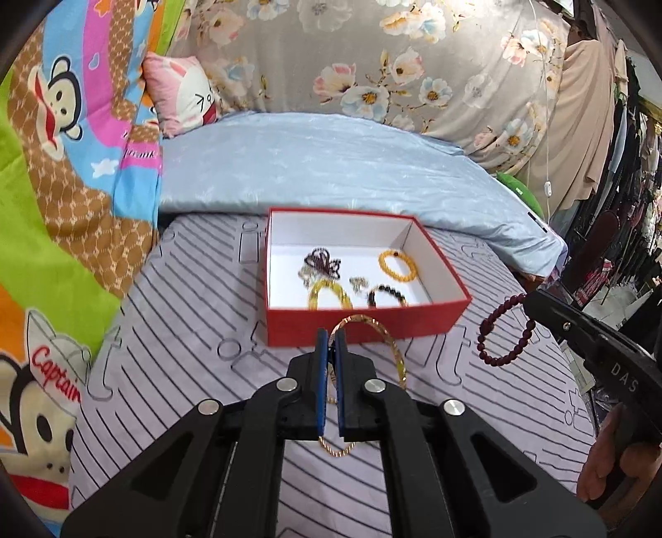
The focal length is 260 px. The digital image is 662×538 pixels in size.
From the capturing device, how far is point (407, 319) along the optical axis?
256 mm

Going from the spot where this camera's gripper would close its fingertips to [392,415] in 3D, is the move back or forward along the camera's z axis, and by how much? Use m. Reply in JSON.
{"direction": "back", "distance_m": 0.070}

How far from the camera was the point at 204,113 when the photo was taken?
0.756m

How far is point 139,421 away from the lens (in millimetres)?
154

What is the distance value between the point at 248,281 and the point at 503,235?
0.599 meters

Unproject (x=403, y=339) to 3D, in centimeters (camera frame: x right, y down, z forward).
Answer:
(8.6, 8.4, 28.8)

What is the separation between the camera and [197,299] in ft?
0.917

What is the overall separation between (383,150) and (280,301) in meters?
0.734

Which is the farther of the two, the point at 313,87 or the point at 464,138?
the point at 464,138

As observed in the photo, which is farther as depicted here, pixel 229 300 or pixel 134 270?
pixel 134 270

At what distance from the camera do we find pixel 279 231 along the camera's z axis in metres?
0.370

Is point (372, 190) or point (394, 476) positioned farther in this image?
point (372, 190)

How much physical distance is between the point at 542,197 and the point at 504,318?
4.019ft

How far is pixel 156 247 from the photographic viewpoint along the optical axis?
0.332 meters

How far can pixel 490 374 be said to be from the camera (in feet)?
0.854

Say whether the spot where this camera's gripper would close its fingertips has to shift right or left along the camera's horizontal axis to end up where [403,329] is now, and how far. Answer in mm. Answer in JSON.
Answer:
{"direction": "right", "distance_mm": 80}

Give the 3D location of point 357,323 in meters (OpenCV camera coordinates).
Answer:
(0.026, 0.054, 0.246)

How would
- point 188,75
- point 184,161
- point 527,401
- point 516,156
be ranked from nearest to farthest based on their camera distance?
point 527,401
point 184,161
point 188,75
point 516,156

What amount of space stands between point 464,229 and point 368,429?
55.8cm

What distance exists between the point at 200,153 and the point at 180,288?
1.461ft

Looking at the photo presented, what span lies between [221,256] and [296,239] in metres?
0.115

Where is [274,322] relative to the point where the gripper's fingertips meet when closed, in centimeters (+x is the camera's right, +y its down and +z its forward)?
(-5.1, 1.4, 9.4)

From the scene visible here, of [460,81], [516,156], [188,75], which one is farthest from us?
[516,156]

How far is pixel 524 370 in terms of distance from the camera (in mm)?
266

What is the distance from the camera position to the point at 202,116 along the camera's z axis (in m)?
0.748

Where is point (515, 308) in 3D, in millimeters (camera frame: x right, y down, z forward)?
(323, 70, 356)

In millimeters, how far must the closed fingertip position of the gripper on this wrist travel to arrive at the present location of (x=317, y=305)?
178
